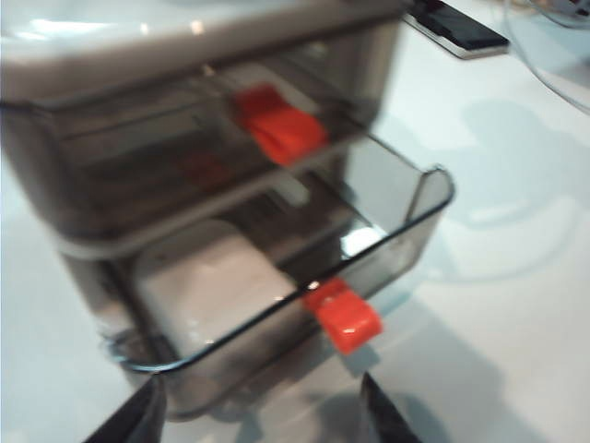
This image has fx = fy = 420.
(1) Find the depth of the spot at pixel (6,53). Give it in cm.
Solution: 7.6
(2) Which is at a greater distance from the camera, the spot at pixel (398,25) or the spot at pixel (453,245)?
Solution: spot at pixel (453,245)
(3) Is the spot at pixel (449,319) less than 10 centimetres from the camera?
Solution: No
